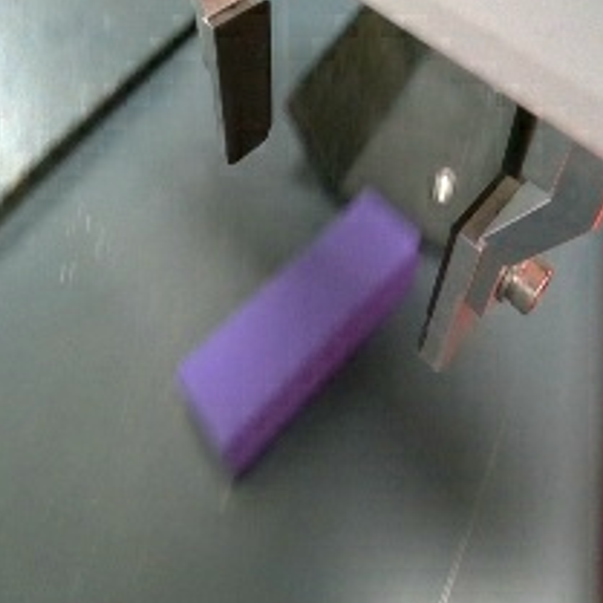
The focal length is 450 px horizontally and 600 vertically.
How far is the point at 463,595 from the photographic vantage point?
0.141 metres

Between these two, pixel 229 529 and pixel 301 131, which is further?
pixel 301 131

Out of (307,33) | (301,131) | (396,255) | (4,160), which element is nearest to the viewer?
(396,255)

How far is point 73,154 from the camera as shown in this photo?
0.856 ft

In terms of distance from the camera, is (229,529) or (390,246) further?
(390,246)

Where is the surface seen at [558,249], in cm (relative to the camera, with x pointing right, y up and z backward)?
(11.7, 1.8, -20.5)

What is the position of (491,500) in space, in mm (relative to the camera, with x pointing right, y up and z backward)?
(66, -52, -154)

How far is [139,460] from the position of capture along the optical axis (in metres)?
0.170

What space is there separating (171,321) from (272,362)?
6.1 cm

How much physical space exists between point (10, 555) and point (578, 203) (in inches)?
7.48

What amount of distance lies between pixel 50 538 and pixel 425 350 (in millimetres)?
139

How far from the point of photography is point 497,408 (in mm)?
170

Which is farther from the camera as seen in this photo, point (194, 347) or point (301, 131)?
point (301, 131)

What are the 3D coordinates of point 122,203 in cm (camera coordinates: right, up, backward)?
(-9.4, 3.9, -23.8)

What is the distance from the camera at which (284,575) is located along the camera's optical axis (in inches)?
5.79

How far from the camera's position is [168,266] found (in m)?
0.215

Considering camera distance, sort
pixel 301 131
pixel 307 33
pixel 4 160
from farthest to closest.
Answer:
pixel 307 33, pixel 4 160, pixel 301 131

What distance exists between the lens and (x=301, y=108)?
0.211 metres

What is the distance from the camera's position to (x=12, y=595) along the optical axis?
5.88 inches

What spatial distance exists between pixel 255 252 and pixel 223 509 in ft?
0.303

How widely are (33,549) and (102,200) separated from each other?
13.6 cm

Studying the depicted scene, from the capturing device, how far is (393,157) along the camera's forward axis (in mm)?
231

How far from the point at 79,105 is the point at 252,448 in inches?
7.56
